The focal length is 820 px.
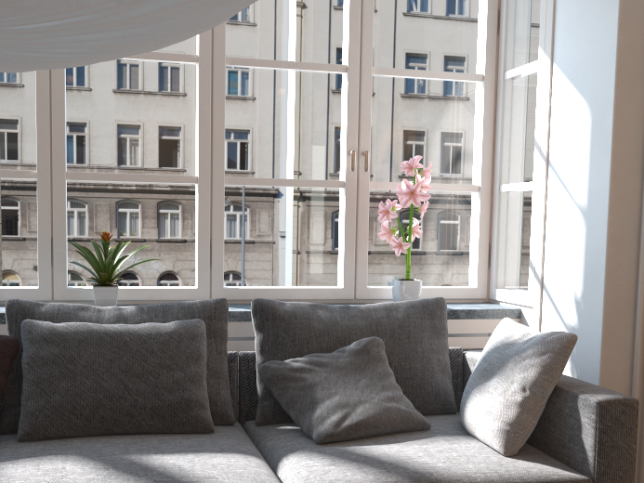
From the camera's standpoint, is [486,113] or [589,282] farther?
[486,113]

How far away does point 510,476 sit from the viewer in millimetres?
2503

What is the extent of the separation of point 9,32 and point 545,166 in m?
2.78

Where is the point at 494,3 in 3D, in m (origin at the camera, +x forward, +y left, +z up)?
(4.06, -0.83, 1.14)

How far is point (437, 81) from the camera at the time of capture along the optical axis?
5319 cm

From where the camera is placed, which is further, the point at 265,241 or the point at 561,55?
the point at 265,241

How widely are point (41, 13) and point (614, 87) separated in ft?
8.27

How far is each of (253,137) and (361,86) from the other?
53.7 metres

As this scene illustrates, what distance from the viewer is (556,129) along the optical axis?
3553mm

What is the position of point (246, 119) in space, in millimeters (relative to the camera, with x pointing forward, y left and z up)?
(56975, 5169, 8328)

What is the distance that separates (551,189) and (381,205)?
75 cm

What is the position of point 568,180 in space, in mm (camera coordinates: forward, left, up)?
(3449, -1016, 249)

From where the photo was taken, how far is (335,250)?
177 feet

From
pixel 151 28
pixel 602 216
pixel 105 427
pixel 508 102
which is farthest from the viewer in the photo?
pixel 508 102

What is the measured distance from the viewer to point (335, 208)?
54.1 metres

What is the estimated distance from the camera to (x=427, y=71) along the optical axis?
3988 mm

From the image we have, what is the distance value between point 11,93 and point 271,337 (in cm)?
5841

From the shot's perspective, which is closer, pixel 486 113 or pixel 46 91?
pixel 46 91

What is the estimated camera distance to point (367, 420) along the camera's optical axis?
2792 millimetres

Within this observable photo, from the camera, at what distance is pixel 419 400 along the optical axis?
319 centimetres

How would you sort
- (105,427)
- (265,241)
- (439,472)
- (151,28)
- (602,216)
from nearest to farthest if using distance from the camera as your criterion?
(151,28) < (439,472) < (105,427) < (602,216) < (265,241)

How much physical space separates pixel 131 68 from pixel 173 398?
57.0m

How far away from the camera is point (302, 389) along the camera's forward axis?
2928mm
